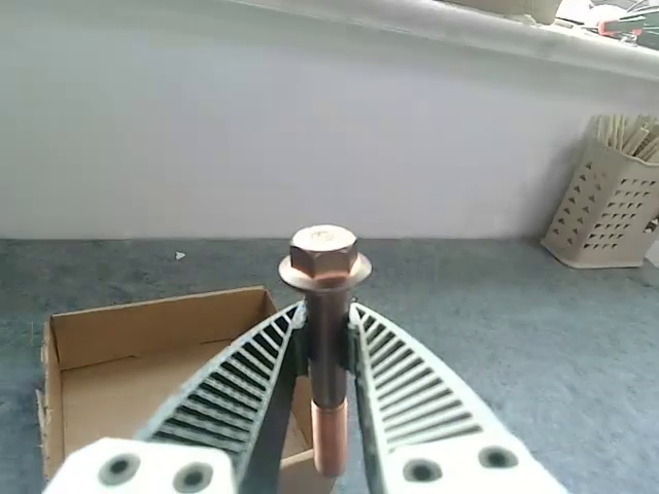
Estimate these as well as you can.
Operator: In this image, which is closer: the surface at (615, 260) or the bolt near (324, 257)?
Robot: The bolt near (324, 257).
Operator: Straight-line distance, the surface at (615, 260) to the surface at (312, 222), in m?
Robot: 0.417 m.
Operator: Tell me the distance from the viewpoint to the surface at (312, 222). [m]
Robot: 0.537 m.
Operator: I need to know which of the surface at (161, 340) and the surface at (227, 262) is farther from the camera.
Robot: The surface at (227, 262).
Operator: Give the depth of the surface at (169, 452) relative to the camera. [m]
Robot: 0.075 m.
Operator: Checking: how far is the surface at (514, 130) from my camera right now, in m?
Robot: 0.545 m.
